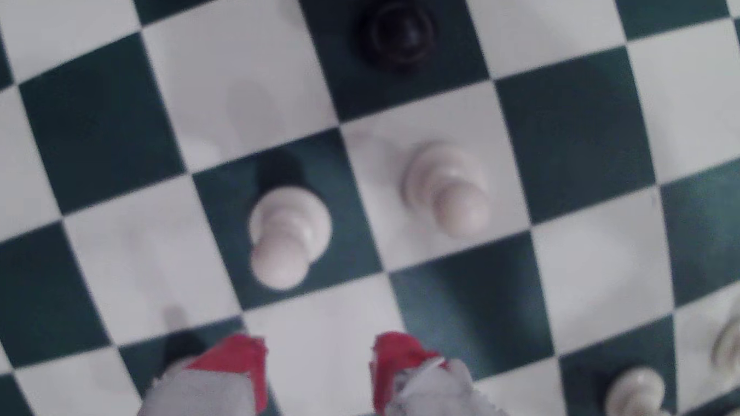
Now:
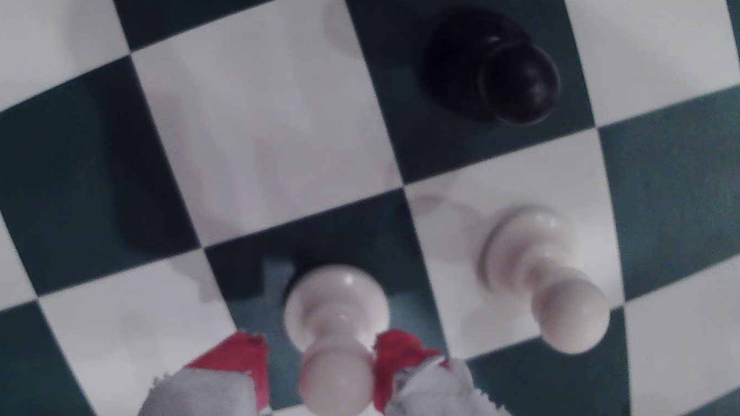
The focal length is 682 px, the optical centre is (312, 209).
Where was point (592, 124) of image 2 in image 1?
[488, 76]
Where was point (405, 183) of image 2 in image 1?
[340, 123]
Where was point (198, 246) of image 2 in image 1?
[186, 172]
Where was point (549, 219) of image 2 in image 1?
[455, 151]
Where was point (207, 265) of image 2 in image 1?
[193, 186]
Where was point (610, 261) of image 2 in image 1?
[513, 189]
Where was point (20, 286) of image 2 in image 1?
[49, 208]
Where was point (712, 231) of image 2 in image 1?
[608, 169]
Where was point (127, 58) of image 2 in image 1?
[139, 33]
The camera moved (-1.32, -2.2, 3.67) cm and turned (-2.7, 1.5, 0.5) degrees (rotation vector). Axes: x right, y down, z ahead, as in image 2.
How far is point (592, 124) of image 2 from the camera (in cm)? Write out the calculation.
Match in image 1: (488, 76)
Lens distortion: too large to triangulate
Depth ≈ 10.8 cm
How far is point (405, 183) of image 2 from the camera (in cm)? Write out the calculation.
Match in image 1: (340, 123)
Lens distortion: small
Without the rotation = (340, 123) rotated by (2.7, -1.5, -0.5) degrees = (321, 90)
Disparity in y = 90 - 183 = -93 px
Pixels from centre = 90 - 209 = -119 px
Depth = (focal length × move down - pixels from centre × move ahead) / disparity = (682 × (-2.2) - (-119) × 3.67) / (-93) = (-1500.4 - (-436.73)) / (-93) = -1063.67 / (-93) = 11.4 cm
